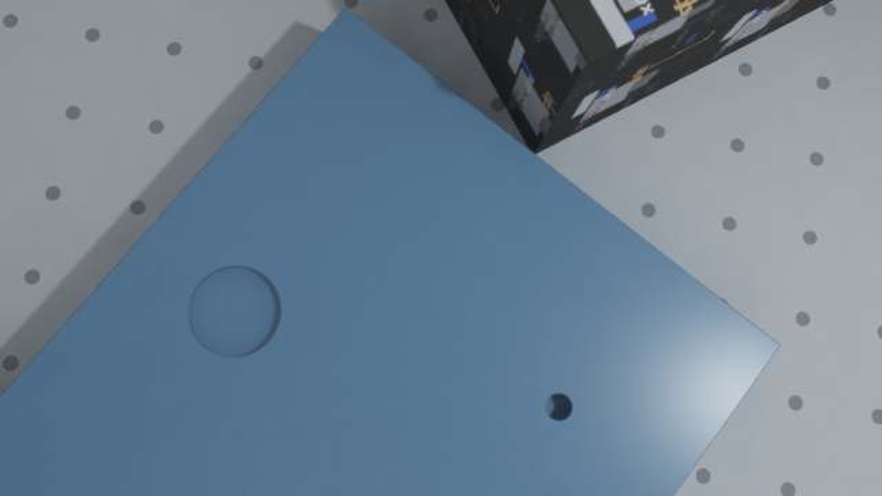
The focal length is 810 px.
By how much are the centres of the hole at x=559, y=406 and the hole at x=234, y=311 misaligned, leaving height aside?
11.6 cm.
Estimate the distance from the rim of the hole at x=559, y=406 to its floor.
0.9 cm.
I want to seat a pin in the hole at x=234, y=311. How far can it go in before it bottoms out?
0.4 cm.
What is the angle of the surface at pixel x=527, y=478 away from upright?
90 degrees.
